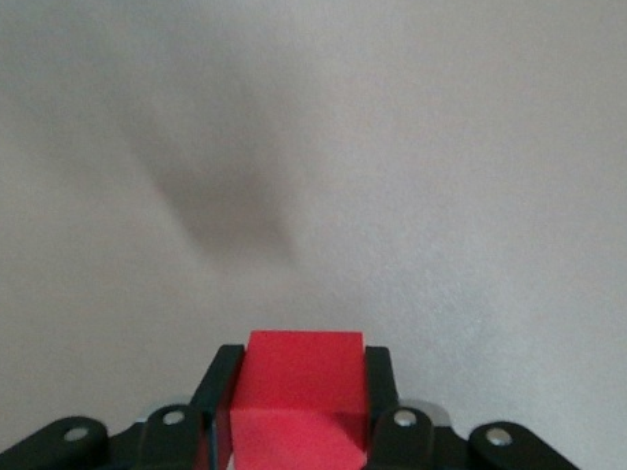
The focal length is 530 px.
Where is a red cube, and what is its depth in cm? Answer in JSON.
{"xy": [297, 428], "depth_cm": 13.3}
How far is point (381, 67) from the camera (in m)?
0.209
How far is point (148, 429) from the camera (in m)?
0.113
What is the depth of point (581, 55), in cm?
21.0
